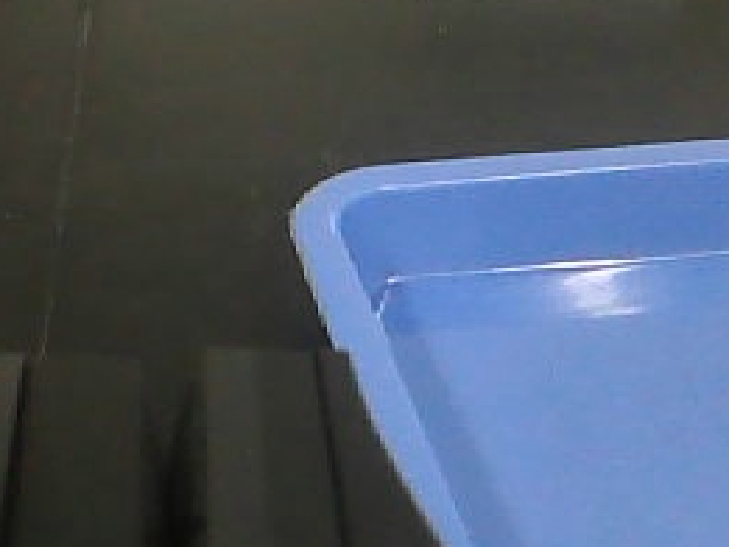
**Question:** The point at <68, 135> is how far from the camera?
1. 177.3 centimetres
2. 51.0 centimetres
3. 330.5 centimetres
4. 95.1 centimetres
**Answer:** 2

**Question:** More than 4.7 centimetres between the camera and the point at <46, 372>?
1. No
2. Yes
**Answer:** 2

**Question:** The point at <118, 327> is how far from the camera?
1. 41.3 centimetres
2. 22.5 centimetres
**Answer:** 1

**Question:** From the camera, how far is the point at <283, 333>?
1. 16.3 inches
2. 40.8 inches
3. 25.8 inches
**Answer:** 1

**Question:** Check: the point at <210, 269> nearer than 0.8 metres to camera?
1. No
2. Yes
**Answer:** 2

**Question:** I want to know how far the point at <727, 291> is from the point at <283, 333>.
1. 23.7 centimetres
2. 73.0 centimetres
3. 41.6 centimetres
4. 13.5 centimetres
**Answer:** 4

